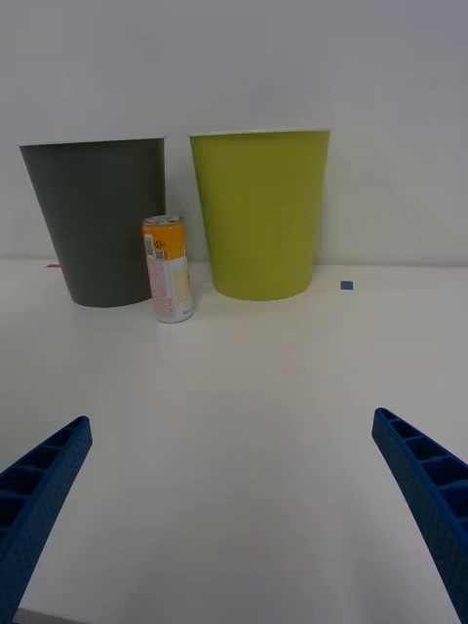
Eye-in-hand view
Is the light green bin at pixel (259, 213)'s width under 3 in? (yes/no)

no

how far away is the light green bin at pixel (259, 213) from the gray bin at pixel (97, 220)

Somewhere around 8.4 in.

